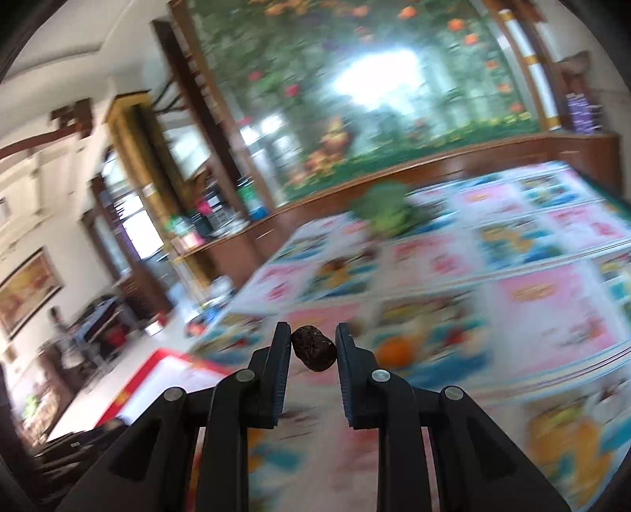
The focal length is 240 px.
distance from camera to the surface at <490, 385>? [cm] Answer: 13.6 cm
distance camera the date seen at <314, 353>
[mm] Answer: 112 mm
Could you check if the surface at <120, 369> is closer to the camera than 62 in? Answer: no
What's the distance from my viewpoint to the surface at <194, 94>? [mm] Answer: 1291 mm
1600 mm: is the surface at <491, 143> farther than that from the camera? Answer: no
